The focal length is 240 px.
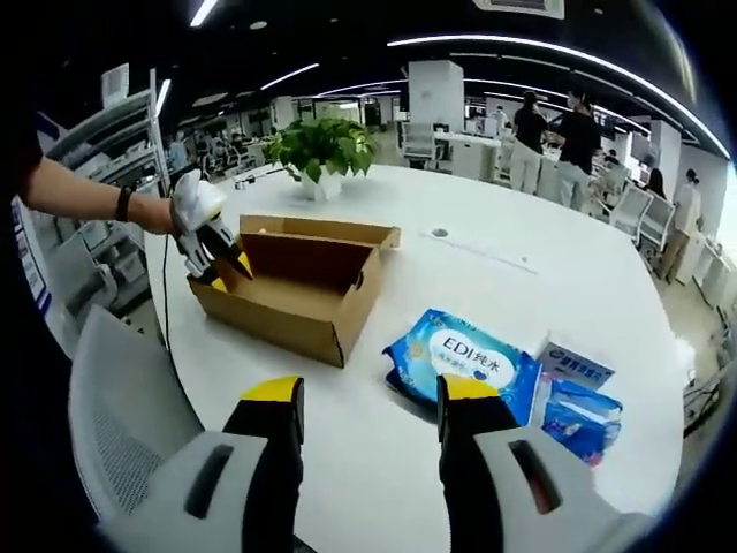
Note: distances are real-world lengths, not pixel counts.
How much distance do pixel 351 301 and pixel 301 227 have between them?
33.6cm

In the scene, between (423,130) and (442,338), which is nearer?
(442,338)

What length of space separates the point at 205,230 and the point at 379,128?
5.958m

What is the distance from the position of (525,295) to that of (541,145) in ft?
8.189

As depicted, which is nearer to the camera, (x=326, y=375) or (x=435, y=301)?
(x=326, y=375)

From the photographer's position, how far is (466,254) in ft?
1.577

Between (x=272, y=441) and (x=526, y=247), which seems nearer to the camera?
(x=272, y=441)

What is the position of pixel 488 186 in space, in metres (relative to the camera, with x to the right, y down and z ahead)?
(0.495, -0.359, 0.879)

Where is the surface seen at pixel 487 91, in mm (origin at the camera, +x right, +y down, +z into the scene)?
(2739, -4198, 3969)

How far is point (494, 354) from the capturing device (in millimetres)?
246

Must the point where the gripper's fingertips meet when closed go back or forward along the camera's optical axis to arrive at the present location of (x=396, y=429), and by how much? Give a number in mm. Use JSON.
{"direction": "forward", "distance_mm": 94}

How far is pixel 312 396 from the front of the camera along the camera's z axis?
0.847ft

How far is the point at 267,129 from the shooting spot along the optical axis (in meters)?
5.069

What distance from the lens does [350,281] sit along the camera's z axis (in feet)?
1.311

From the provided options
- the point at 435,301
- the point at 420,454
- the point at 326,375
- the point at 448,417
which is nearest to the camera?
the point at 448,417

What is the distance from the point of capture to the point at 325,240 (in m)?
0.379

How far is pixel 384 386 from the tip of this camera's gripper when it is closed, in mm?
161

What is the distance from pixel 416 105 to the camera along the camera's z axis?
4410mm

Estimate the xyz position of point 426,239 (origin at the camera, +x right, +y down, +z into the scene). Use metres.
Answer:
(0.130, -0.076, 0.541)

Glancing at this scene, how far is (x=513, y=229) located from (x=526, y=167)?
2.174 meters

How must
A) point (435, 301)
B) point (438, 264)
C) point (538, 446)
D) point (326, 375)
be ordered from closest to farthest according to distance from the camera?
1. point (538, 446)
2. point (326, 375)
3. point (435, 301)
4. point (438, 264)

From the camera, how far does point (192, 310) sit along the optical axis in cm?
38.5

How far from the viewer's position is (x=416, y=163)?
330.1 centimetres

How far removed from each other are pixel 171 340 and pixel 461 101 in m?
5.714

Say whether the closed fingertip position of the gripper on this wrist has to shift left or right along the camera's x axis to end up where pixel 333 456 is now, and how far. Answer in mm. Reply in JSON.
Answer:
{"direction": "left", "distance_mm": 49}

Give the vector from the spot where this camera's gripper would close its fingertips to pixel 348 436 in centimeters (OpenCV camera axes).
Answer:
(-3.4, 12.0, 9.0)

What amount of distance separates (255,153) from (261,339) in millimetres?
5687
